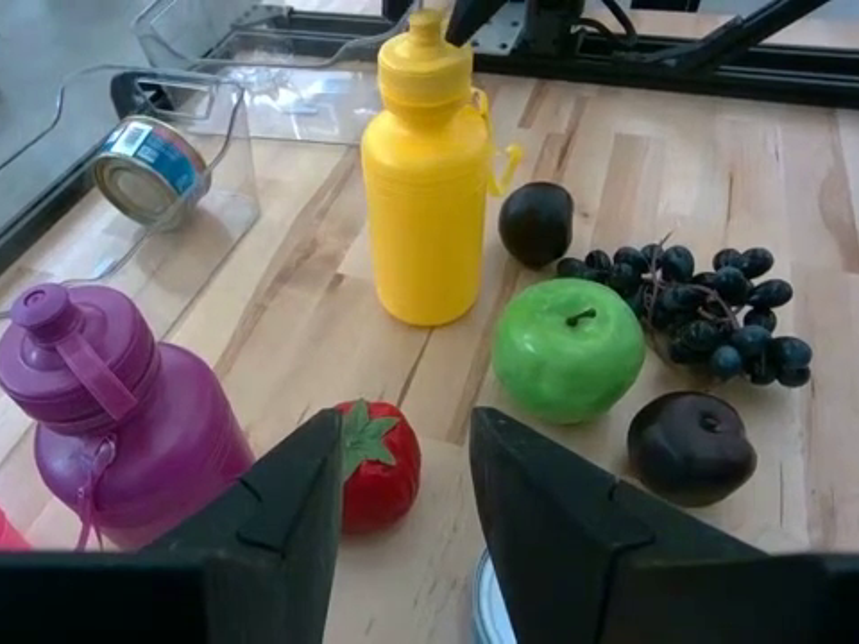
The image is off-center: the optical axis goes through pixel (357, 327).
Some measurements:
the fingertips are the origin. camera axes are x right, y down, z forward. where is the purple bottle, in mm? Answer: (-81, 4, 64)
